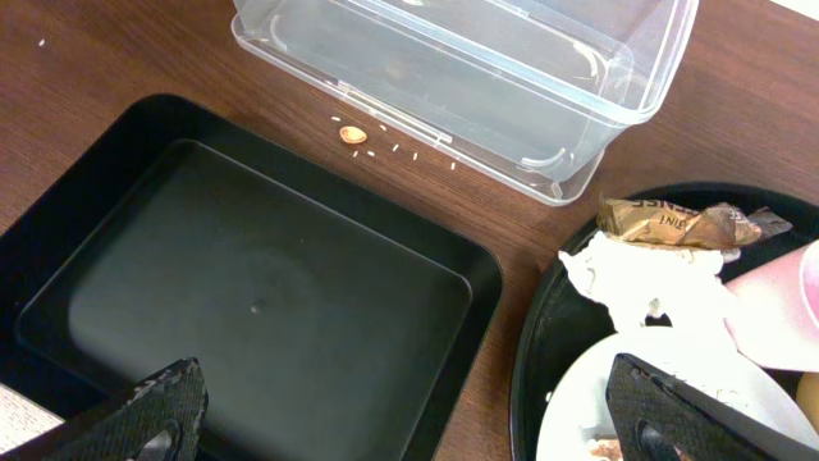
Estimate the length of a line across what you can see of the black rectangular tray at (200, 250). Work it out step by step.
Actual size ≈ 27.2 cm
Edges: (27, 212), (448, 414)
Size in pixels = sqrt((448 - 27)^2 + (414 - 212)^2) = 467 px
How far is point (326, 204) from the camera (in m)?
0.297
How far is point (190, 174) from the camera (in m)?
0.300
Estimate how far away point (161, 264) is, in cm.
27.5
